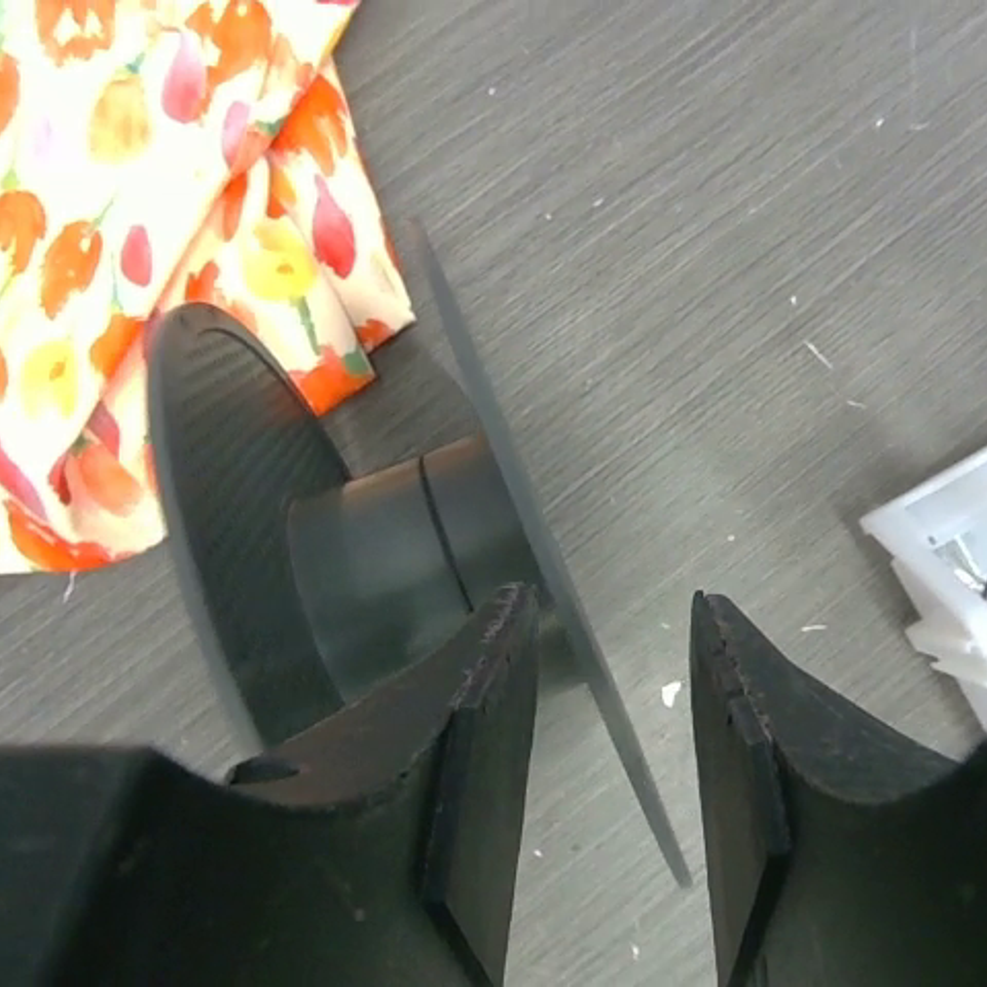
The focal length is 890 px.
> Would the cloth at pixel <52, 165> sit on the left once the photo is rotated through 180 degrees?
no
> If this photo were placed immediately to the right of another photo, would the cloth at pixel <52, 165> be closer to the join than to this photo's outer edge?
yes
